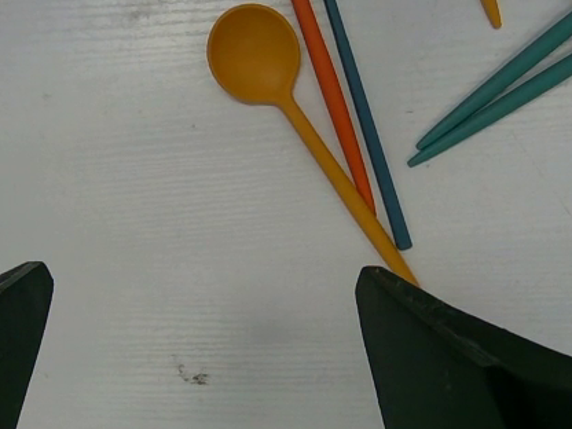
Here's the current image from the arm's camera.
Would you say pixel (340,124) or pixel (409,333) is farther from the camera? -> Pixel (340,124) is more distant.
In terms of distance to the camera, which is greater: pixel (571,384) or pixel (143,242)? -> Pixel (143,242) sits farther back.
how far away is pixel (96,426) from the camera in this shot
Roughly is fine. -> 28 cm, roughly.
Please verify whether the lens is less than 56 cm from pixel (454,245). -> yep
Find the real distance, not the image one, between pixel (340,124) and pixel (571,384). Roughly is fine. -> roughly 19 cm
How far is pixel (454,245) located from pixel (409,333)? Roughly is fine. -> It's about 16 cm.
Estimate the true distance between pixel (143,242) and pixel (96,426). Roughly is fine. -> Looks like 11 cm.
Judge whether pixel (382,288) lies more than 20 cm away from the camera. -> nope
